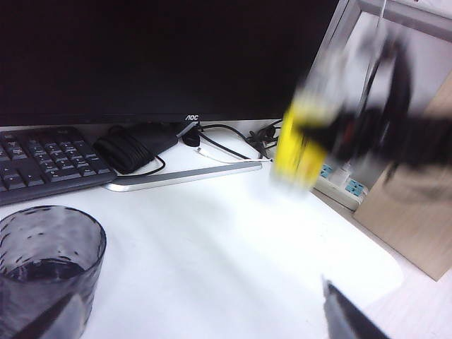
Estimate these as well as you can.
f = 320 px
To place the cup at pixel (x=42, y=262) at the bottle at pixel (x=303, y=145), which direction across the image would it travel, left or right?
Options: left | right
right
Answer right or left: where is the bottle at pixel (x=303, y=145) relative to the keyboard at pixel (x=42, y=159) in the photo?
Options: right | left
right
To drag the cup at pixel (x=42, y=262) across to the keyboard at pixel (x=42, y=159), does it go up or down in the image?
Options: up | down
up
